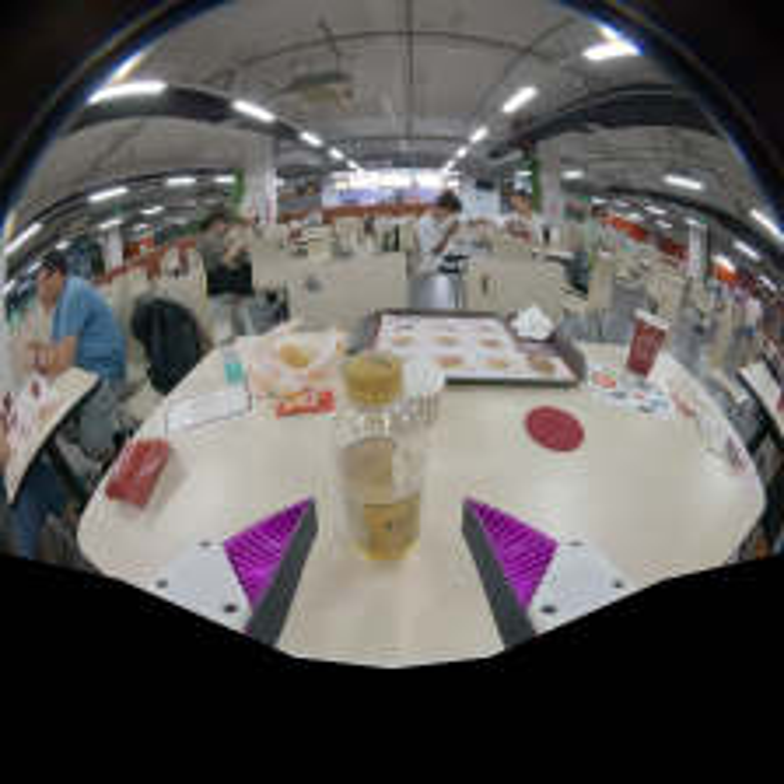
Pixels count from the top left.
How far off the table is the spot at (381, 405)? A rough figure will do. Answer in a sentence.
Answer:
Relative to the table, the height of the spot at (381, 405) is 6 inches.
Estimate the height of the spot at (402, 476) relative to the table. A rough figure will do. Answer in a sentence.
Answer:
Measured up from the table, the spot at (402, 476) is at 4 inches.
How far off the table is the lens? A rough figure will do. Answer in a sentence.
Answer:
The lens's height over the table is 10 inches.
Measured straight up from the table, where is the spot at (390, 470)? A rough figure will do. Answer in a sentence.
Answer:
The spot at (390, 470) is 5 inches above the table.
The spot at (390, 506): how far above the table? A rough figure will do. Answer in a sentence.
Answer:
The spot at (390, 506) is 3 inches above the table.
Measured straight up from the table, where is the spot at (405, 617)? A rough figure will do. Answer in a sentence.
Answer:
Relative to the table, the height of the spot at (405, 617) is 0 inches.
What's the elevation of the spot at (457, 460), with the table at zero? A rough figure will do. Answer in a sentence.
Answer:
Relative to the table, the height of the spot at (457, 460) is 0 inches.
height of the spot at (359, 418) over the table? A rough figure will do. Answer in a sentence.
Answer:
Measured up from the table, the spot at (359, 418) is at 6 inches.
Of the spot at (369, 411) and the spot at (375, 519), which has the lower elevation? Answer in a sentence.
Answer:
The one that's lower is the spot at (375, 519).
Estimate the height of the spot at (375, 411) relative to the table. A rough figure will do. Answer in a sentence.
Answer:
Measured up from the table, the spot at (375, 411) is at 6 inches.
